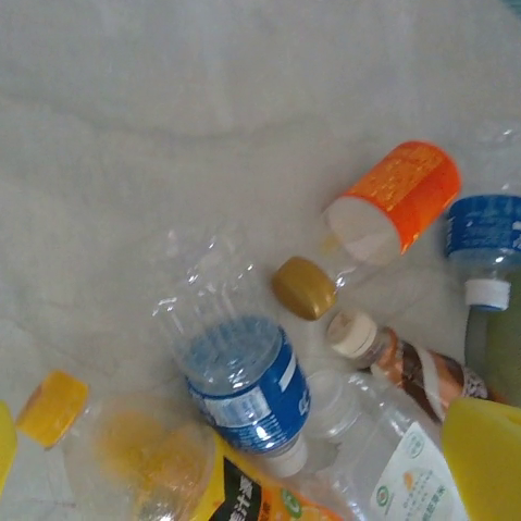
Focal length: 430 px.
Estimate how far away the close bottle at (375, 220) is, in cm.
30.1
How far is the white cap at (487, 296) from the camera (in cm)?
34.7
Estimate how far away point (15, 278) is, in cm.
21.7
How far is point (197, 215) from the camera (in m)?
0.269
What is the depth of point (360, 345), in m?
0.284
